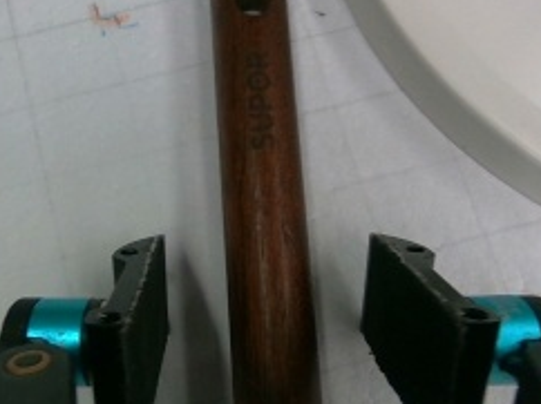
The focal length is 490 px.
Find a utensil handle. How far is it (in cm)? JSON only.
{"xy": [269, 266], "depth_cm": 9.7}
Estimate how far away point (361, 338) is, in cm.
10.9
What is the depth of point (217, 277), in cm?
11.2
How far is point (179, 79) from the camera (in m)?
0.120
